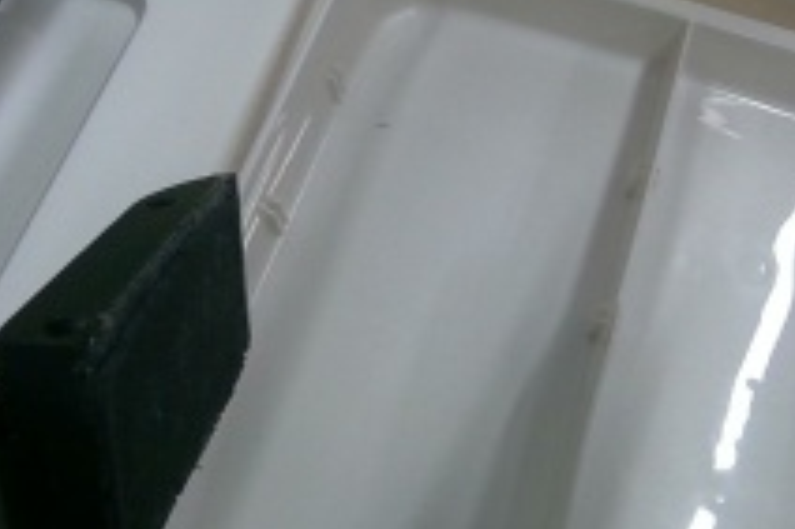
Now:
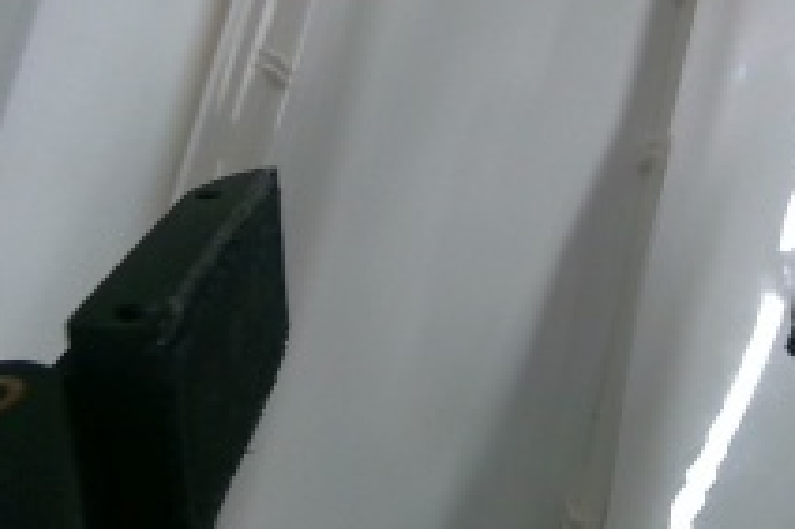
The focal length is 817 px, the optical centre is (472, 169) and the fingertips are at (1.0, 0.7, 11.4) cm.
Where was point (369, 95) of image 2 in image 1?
[354, 249]
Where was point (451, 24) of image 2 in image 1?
[433, 194]
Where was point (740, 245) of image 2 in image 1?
[674, 417]
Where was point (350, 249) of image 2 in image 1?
[321, 387]
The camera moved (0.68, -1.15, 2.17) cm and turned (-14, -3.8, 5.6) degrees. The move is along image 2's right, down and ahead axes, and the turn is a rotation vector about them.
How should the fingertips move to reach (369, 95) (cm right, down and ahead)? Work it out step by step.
Match in image 1: (354, 249)
Lens distortion: small
With the camera's turn undone = (354, 249) rotated by (14, 3.8, -5.6) degrees = (407, 57)
Shift in x = 407 - 369 = 38 px
Pixels from centre = 407 - 472 = -65 px
Depth = (focal length * move right - pixels from centre * move ahead) / shift = (817 * 0.68 - (-65) * 2.17) / 38 = (555.56 - (-141.05)) / 38 = 696.61 / 38 = 18.3 cm
Right of the camera = (x - centre x) * depth / focal length = (369 - 472) * 18.3 / 817 = -2.3 cm
Down from the camera = (y - centre y) * depth / focal length = (95 - 169) * 18.3 / 817 = -1.7 cm
Offset = (right, down, depth) - fingertips = (-2.3, -1.7, 18.3) - (1.0, 0.7, 11.4) = (-3.3, -2.4, 6.9) cm
Between the fingers? no
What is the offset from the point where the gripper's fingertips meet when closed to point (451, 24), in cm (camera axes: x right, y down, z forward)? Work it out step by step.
Match in image 1: (433, 194)
Lens distortion: small
With the camera's turn undone = (433, 194) rotated by (14, 3.8, -5.6) degrees = (480, -7)
Shift in y = -7 - 24 = -31 px
Pixels from centre = -7 - 169 = -176 px
Depth = (focal length * move down - pixels from centre * move ahead) / shift = (817 * (-1.15) - (-176) * 2.17) / (-31) = (-939.55 - (-381.92)) / (-31) = -557.63 / (-31) = 18.0 cm
Right of the camera = (x - centre x) * depth / focal length = (451 - 472) * 18.0 / 817 = -0.5 cm
Down from the camera = (y - centre y) * depth / focal length = (24 - 169) * 18.0 / 817 = -3.2 cm
Offset = (right, down, depth) - fingertips = (-0.5, -3.2, 18.0) - (1.0, 0.7, 11.4) = (-1.5, -3.9, 6.6) cm
Between the fingers? no
